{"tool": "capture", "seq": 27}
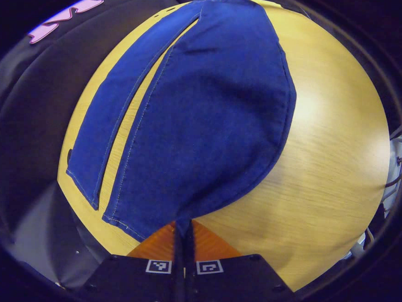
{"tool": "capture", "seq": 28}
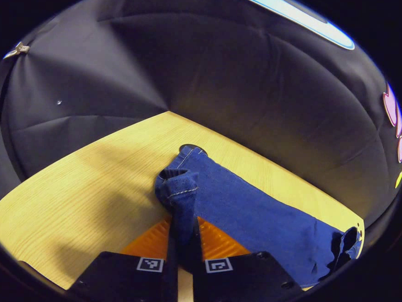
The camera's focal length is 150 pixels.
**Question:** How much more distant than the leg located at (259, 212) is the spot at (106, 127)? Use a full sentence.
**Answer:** From the viewpoint, the spot at (106, 127) is farther than the leg located at (259, 212) by approximately 16.4cm.

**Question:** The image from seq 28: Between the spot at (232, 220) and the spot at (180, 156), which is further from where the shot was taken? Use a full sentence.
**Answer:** Comparing the spot at (180, 156) with the spot at (232, 220), the object at greater depth is the spot at (180, 156).

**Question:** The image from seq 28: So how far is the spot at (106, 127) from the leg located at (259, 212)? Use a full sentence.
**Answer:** Measured point to point, the spot at (106, 127) and the leg located at (259, 212) are 42.6cm apart.

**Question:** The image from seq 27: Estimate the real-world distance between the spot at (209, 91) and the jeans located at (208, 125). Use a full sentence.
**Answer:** Measured point to point, the spot at (209, 91) and the jeans located at (208, 125) are 5.2cm apart.

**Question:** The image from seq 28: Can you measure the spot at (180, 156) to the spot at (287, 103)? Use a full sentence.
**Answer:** The estimated distance from the spot at (287, 103) to the spot at (180, 156) is 24.0cm.

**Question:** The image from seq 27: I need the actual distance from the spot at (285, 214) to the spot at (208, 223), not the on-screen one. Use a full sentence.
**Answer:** The straight-line distance between the spot at (285, 214) and the spot at (208, 223) is 8.4cm.

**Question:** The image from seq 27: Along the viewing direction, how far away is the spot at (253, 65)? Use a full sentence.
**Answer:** The distance from the camera to the spot at (253, 65) is 14.9cm.

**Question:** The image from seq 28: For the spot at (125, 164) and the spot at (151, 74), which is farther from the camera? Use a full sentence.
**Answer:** Looking at the spot at (125, 164) and the spot at (151, 74), the one further back is the spot at (151, 74).

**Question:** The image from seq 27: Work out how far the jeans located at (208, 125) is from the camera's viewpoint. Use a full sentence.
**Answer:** From where the picture was taken, the jeans located at (208, 125) is about 16.3cm away.

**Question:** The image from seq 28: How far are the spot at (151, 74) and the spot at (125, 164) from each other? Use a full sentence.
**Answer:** Measured in 3D, the distance from the spot at (151, 74) to the spot at (125, 164) is 27.7cm.

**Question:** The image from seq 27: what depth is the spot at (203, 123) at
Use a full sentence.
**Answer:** The depth of the spot at (203, 123) is 16.6cm.

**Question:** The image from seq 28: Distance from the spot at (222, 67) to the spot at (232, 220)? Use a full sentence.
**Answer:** The real-world distance between the spot at (232, 220) and the spot at (222, 67) is approximately 29.8cm.

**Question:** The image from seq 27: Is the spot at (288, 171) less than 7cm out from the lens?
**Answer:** no

